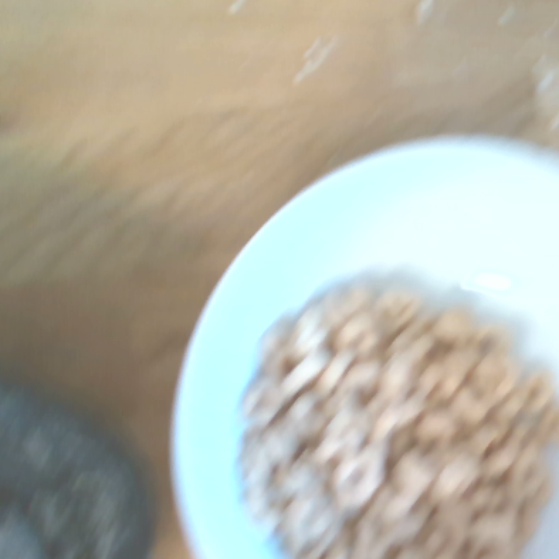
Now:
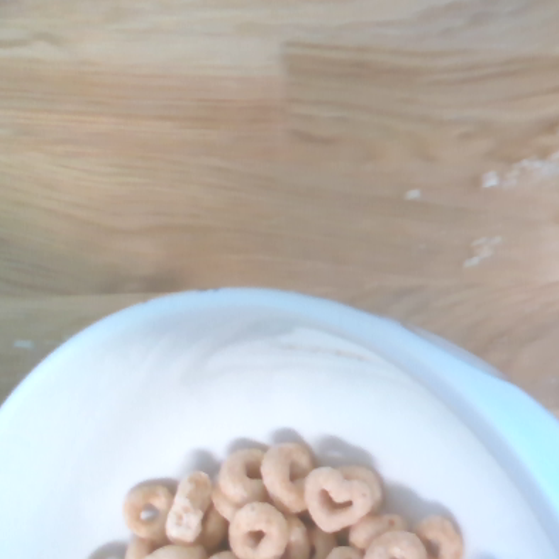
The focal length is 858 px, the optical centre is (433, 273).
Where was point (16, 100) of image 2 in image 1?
out of view
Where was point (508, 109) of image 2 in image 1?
out of view
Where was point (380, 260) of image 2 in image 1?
[204, 79]
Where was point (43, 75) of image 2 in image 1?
out of view
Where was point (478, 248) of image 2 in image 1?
[312, 56]
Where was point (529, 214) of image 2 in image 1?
[372, 12]
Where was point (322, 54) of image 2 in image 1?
out of view
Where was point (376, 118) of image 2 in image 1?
out of view
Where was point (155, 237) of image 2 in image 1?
out of view
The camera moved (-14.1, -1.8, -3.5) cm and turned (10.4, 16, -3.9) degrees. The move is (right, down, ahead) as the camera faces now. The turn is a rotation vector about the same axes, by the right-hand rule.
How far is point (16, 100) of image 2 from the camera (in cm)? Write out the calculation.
Match in image 1: out of view, so can't triangulate
Depth by eye ≈ 29.6 cm
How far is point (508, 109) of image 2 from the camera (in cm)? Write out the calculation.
Match in image 1: out of view, so can't triangulate
Depth by eye ≈ 34.7 cm
